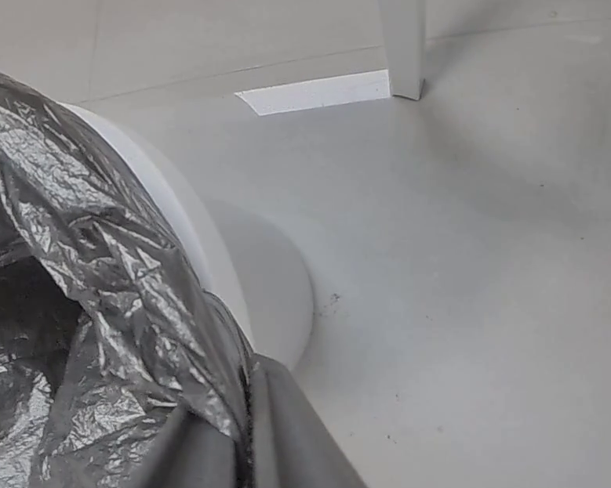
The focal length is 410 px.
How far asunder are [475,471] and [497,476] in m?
0.021

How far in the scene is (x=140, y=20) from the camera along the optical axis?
42.5cm

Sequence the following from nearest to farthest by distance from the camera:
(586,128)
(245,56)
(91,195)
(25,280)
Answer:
(91,195) < (25,280) < (586,128) < (245,56)

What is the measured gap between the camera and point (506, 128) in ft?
1.103

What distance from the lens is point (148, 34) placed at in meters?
0.422

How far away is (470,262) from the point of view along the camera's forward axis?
1.130ft

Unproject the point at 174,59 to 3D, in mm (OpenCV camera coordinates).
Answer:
(-147, -208, 412)

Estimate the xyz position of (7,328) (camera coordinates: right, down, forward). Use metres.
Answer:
(-0.158, 0.054, 0.187)

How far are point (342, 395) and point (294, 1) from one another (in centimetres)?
39.1

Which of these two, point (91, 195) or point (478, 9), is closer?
point (91, 195)

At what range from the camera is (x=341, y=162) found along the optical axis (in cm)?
36.9

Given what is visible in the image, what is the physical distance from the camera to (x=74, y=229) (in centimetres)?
8.2

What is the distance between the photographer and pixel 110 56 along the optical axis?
0.435 meters

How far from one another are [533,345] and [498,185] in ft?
0.453

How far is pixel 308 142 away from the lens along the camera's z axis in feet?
1.232

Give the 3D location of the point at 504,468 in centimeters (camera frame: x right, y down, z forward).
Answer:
(17.7, 20.1, 33.5)

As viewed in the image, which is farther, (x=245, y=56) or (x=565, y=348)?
(x=245, y=56)

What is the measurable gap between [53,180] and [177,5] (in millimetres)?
443

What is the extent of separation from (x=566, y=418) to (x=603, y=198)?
0.188m

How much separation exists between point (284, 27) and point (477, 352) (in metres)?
0.359

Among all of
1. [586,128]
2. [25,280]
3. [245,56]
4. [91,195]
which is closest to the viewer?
[91,195]

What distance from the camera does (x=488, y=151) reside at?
340 millimetres

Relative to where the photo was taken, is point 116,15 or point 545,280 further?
point 116,15
